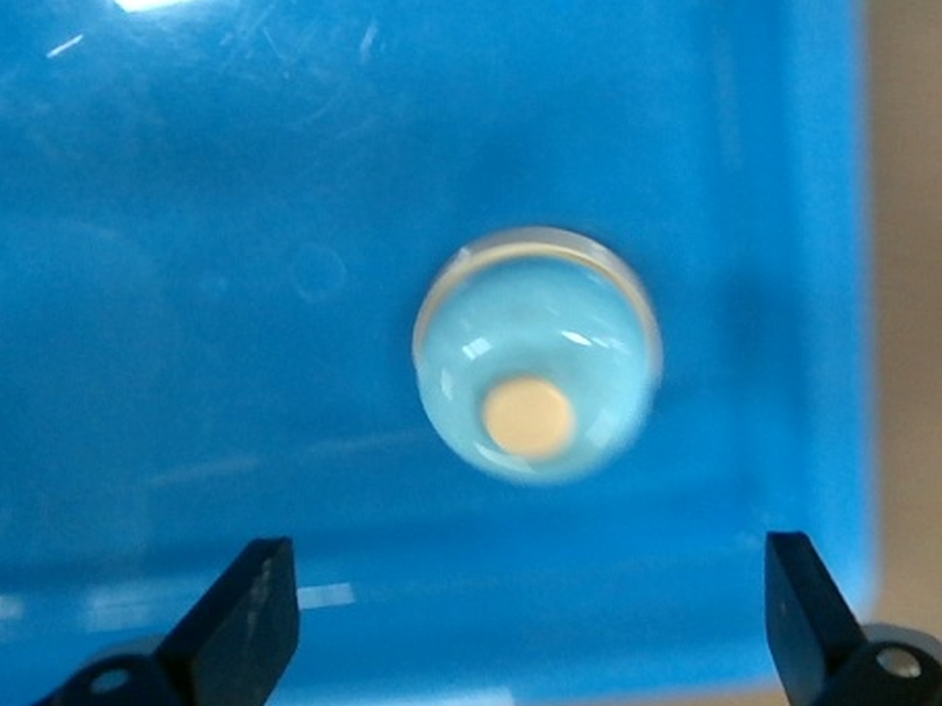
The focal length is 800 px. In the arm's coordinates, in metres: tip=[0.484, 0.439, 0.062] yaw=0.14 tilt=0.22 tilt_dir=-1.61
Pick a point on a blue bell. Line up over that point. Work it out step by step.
Blue bell: pixel (538, 376)
Where the gripper would land: (540, 474)
Error right in the image ≈ 0.000 m
Error up in the image ≈ 0.026 m
Image right, in the arm's axes = (cos(yaw), sin(yaw)) = (cos(0.14), sin(0.14)) = (0.990, 0.140)
Image up, in the arm's axes = (-sin(yaw), cos(yaw)) = (-0.140, 0.990)
Move = error right · image right + error up · image up = 0.000 · (0.990, 0.140) + 0.026 · (-0.140, 0.990) = (-0.004, 0.026) m
Goal = tip + move = (0.484, 0.439) + (-0.004, 0.026) = (0.480, 0.465) m
Length of the move = √((-0.004)² + 0.026²) = 0.026 m
Already lined up (within 0.02 m)? 0.026 ≥ 0.02, so no
